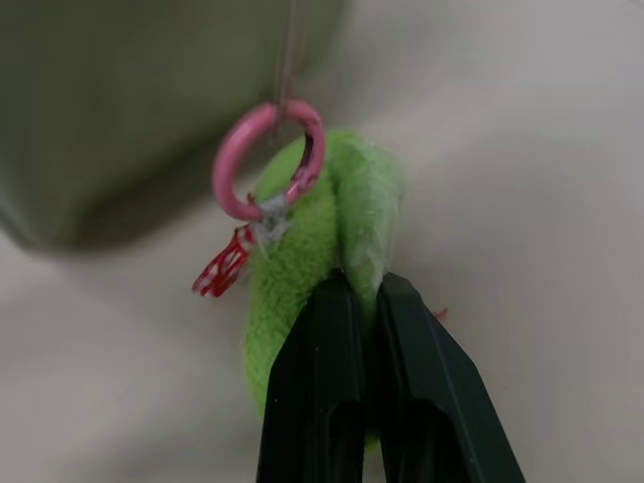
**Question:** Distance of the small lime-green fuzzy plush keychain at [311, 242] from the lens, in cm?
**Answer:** About 8.6 centimeters.

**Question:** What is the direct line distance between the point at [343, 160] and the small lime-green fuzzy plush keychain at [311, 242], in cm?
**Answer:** About 2.2 centimeters.

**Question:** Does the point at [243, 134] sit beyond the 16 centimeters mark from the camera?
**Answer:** No.

